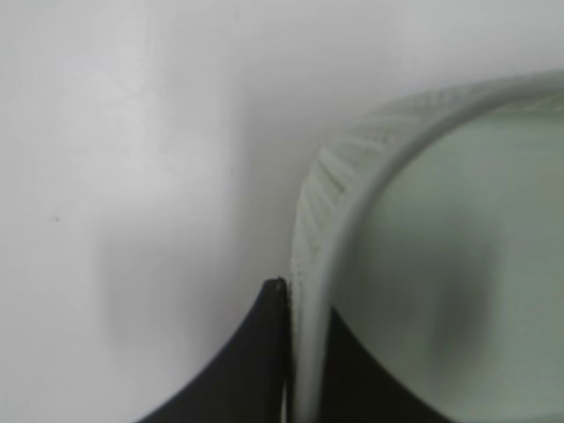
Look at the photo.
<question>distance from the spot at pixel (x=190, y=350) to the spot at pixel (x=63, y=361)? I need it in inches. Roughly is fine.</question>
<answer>2 in</answer>
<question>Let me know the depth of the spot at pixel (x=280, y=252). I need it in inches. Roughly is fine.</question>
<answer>7 in</answer>
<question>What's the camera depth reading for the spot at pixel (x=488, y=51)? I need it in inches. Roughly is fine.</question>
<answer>7 in</answer>
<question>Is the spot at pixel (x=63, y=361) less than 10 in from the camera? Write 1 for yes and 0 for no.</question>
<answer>1</answer>
